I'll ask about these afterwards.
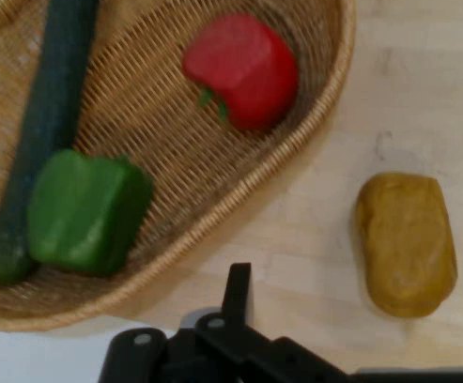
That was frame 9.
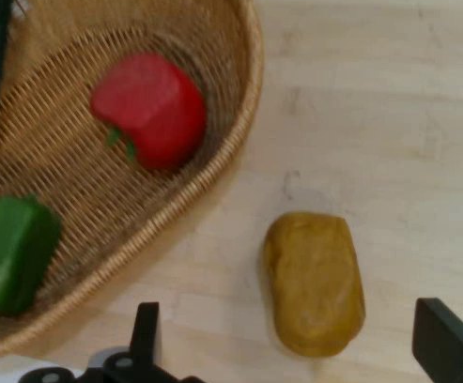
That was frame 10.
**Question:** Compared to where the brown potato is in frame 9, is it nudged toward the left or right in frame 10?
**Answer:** Left

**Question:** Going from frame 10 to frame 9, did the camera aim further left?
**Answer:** Yes

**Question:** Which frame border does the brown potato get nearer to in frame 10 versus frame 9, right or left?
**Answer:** Left

